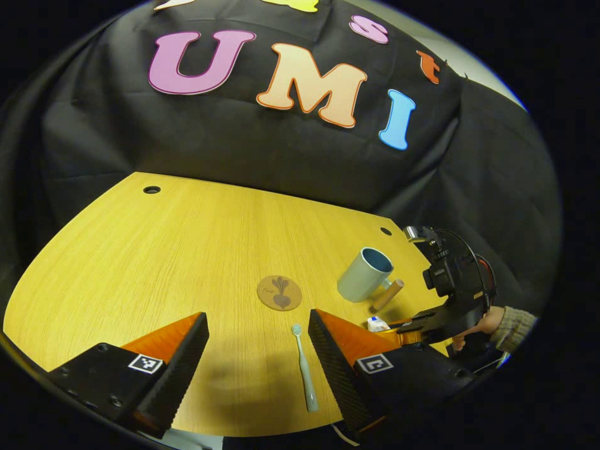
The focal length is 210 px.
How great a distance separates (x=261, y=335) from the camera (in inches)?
10.18

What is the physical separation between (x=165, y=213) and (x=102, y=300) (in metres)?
0.30

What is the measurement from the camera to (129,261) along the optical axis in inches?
10.25

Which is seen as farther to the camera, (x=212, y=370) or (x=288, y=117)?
(x=288, y=117)

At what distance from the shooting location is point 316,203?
0.78m

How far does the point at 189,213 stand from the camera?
45.2 cm

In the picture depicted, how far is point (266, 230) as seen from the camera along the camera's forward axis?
0.51 metres

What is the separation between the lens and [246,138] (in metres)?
0.56

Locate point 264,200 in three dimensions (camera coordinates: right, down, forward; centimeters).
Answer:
(-11.4, -9.1, 64.9)

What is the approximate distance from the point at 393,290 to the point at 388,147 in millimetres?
615

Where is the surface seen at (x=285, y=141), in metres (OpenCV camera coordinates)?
(-0.036, -0.304, 0.598)

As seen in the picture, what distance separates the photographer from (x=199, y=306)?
0.848 feet

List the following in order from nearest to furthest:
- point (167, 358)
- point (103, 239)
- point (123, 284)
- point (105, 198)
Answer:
point (167, 358) → point (123, 284) → point (103, 239) → point (105, 198)

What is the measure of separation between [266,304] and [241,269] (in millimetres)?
94

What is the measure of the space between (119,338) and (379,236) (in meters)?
0.80

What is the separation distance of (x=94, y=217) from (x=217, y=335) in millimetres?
425

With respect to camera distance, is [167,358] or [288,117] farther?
[288,117]

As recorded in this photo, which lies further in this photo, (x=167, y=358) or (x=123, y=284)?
(x=123, y=284)

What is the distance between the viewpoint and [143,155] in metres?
0.49

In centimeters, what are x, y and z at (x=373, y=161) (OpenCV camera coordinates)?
(29.1, -27.3, 71.2)

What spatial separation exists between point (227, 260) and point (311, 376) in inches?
11.16

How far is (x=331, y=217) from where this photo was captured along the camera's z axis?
712 mm

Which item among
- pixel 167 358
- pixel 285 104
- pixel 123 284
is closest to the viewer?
pixel 167 358
